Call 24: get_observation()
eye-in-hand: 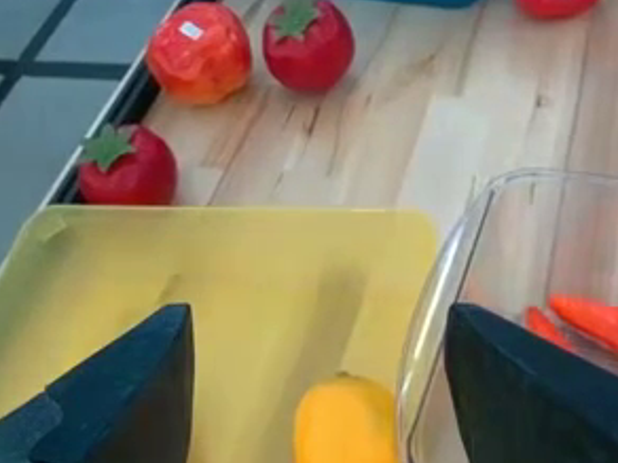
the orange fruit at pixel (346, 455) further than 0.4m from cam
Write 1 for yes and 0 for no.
0

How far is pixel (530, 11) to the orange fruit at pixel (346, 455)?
0.361m

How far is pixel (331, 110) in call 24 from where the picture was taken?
0.514m

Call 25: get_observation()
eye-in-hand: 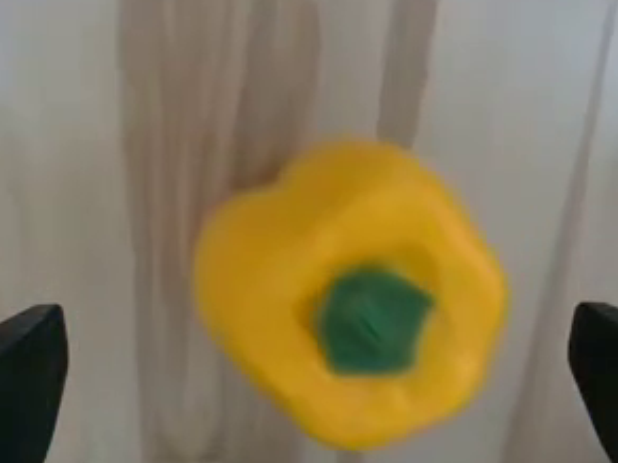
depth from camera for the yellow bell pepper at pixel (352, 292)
0.171m

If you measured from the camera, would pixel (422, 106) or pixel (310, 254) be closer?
pixel (310, 254)

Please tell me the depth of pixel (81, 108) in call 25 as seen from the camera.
0.205m

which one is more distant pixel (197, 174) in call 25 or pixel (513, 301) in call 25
pixel (513, 301) in call 25

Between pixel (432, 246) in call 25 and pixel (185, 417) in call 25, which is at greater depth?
pixel (185, 417) in call 25

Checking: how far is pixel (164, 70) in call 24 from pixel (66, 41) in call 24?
1.844m

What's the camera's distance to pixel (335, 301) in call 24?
0.418m

